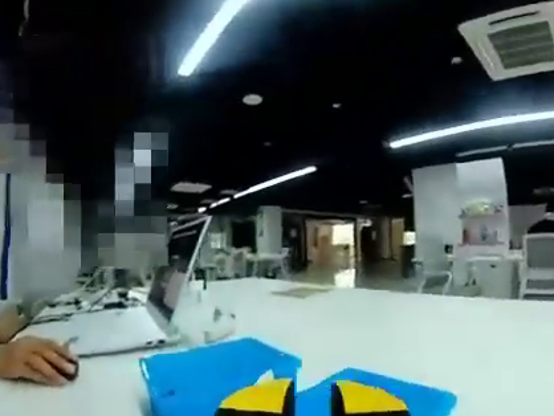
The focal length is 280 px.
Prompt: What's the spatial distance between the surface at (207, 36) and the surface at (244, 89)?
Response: Straight-line distance, the surface at (207, 36) to the surface at (244, 89): 3.4 feet.

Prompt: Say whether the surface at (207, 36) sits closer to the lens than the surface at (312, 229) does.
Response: Yes.

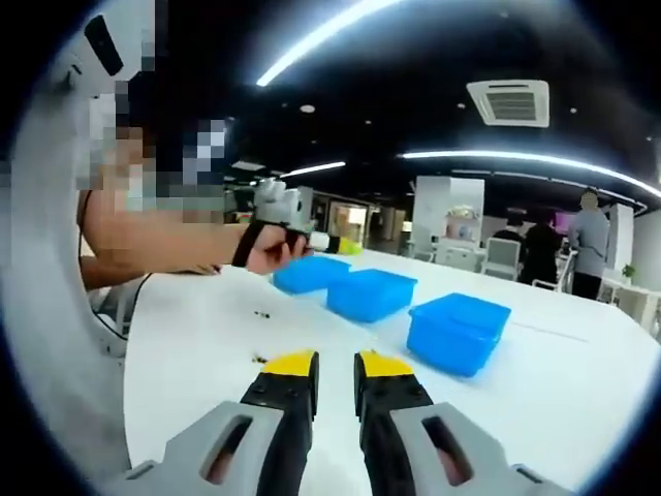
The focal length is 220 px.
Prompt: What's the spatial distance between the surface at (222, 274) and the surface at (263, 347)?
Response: Straight-line distance, the surface at (222, 274) to the surface at (263, 347): 1.1 feet.

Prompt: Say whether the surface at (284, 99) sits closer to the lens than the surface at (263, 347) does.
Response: No.

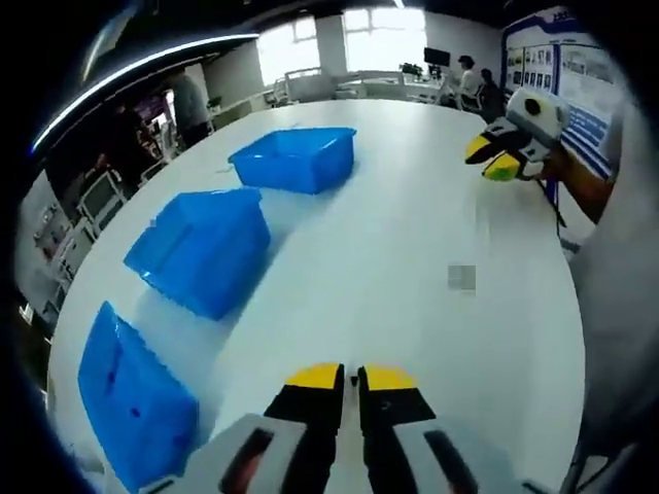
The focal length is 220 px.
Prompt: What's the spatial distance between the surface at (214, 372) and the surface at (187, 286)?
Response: Straight-line distance, the surface at (214, 372) to the surface at (187, 286): 0.2 feet.

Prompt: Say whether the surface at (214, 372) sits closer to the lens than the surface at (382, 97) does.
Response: Yes.

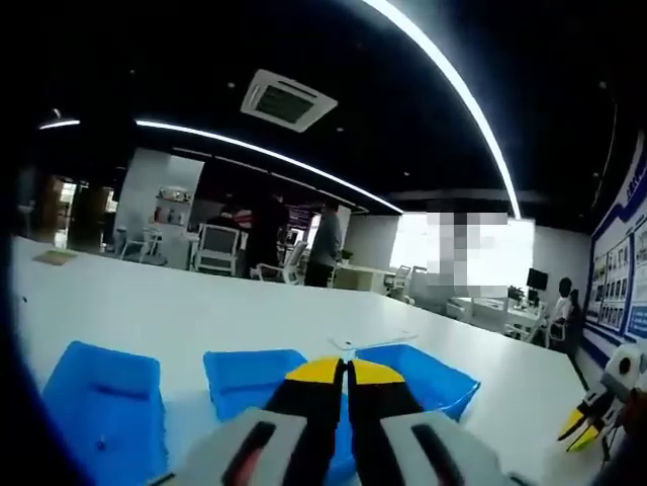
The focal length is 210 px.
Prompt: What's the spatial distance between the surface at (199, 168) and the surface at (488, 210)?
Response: Straight-line distance, the surface at (199, 168) to the surface at (488, 210): 19.0 feet.

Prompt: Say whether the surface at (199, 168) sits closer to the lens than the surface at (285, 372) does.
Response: No.

